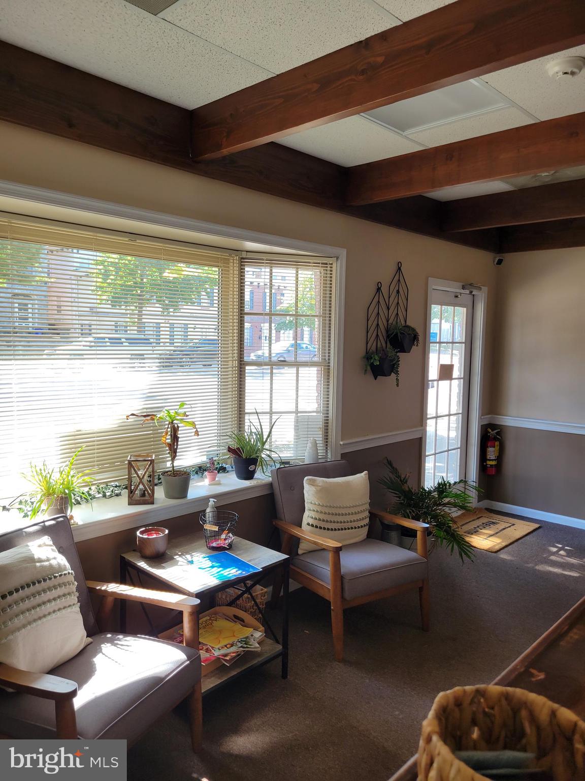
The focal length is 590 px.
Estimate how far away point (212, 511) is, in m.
2.908
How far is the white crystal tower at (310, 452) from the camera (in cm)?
374.5
